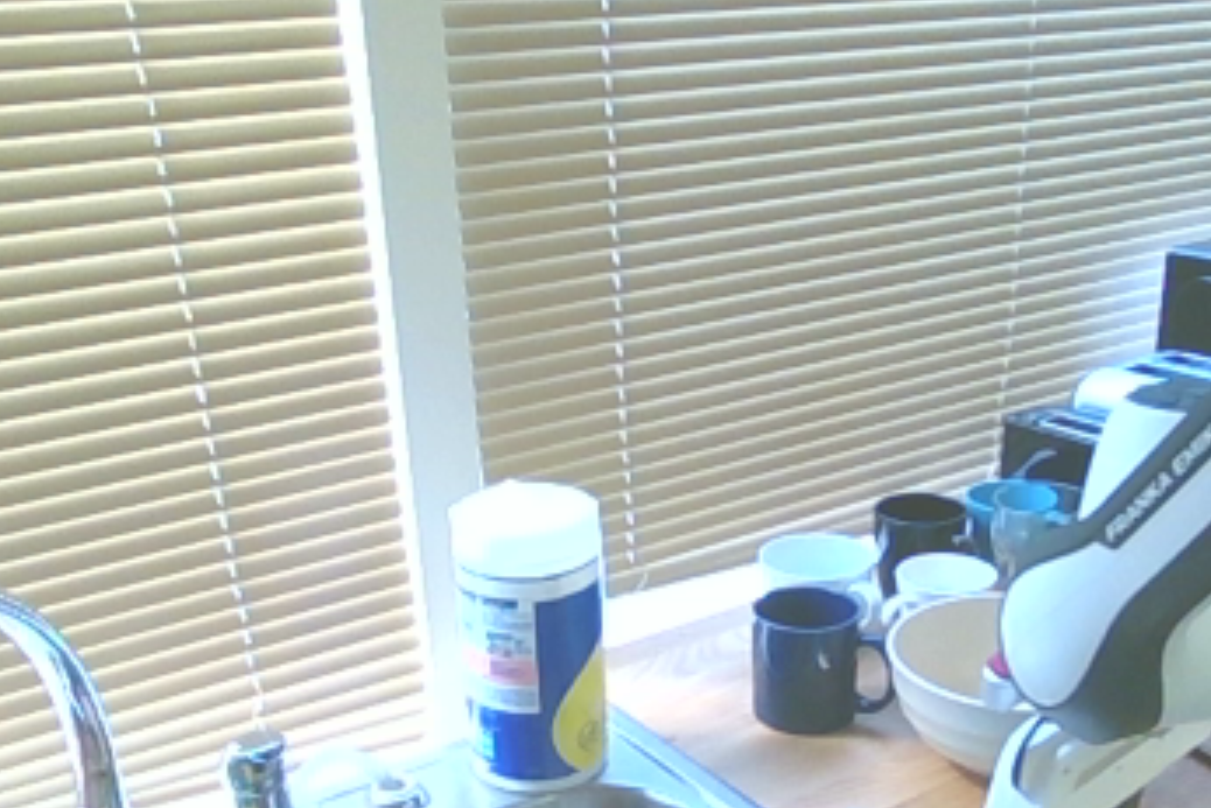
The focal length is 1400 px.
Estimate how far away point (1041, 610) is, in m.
0.628
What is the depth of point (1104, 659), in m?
0.600
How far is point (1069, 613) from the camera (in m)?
0.613
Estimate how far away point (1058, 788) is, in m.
0.743
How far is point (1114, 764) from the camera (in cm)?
78.2
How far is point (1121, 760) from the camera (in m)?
0.786
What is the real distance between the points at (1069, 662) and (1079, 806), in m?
0.189
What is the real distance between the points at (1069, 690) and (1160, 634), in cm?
5.2
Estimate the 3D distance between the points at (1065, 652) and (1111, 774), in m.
0.203
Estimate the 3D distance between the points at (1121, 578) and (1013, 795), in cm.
20.0
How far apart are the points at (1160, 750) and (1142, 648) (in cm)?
26.0
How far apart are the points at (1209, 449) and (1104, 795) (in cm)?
30.7
